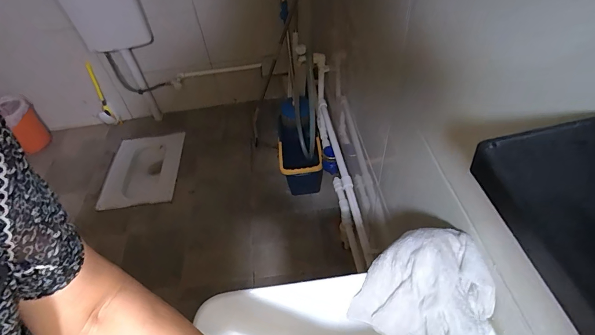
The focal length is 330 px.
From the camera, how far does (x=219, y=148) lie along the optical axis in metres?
1.920

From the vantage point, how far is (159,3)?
1677 millimetres

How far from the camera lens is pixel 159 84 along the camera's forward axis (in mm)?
1883

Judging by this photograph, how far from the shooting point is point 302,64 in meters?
1.403

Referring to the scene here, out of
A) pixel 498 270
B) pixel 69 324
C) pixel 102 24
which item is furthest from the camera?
pixel 102 24

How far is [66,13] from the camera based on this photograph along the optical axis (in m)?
1.649

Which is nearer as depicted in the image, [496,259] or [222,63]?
[496,259]

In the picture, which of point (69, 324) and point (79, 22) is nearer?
point (69, 324)

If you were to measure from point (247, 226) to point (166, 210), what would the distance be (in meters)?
0.427

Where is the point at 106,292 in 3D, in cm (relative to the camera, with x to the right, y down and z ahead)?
(-17.2, 11.3, 29.0)

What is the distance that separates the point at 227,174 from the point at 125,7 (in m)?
0.982

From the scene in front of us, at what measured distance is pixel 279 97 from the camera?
6.022ft

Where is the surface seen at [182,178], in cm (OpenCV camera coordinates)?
(-63.7, 6.3, 180.2)

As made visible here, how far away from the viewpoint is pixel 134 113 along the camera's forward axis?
1.894 metres

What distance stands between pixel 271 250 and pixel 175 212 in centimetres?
55.5

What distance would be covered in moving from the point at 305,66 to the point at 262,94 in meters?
0.550

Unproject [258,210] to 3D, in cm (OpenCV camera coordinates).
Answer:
(-19.9, 21.7, 167.0)

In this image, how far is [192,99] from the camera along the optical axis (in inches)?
75.32

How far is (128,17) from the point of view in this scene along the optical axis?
5.576ft

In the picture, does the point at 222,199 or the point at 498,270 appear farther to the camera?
the point at 222,199

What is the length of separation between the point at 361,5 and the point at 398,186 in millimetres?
865

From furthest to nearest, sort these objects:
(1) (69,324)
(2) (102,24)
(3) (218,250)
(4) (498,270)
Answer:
(2) (102,24) → (3) (218,250) → (4) (498,270) → (1) (69,324)

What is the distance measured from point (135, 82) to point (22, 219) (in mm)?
1894
